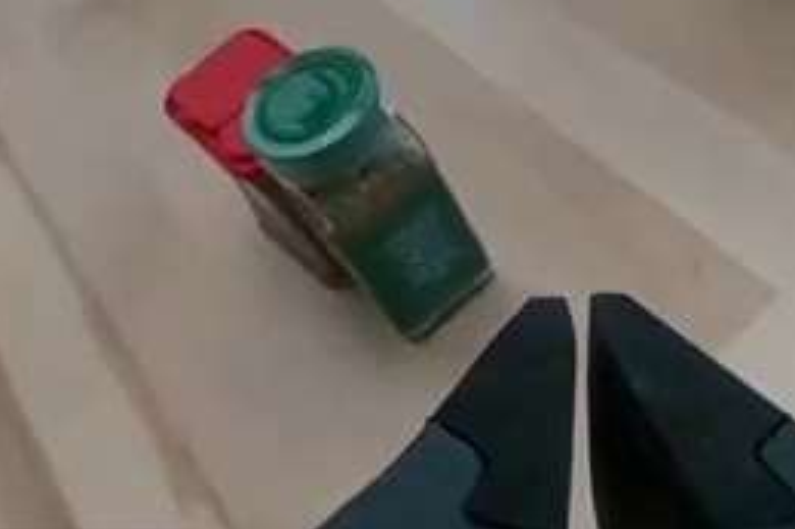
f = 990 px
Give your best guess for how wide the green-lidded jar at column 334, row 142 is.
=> Around 4.0 cm across.
